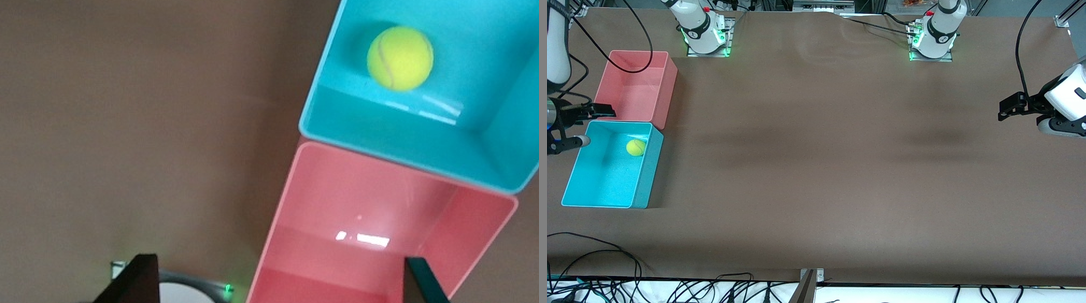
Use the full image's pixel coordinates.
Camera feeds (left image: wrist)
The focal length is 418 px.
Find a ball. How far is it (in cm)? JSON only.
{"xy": [401, 58], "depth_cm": 40.1}
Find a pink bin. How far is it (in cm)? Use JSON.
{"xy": [320, 226], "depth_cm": 58.9}
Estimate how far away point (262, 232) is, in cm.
60.4
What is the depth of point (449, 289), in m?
0.514
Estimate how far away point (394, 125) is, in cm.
46.4
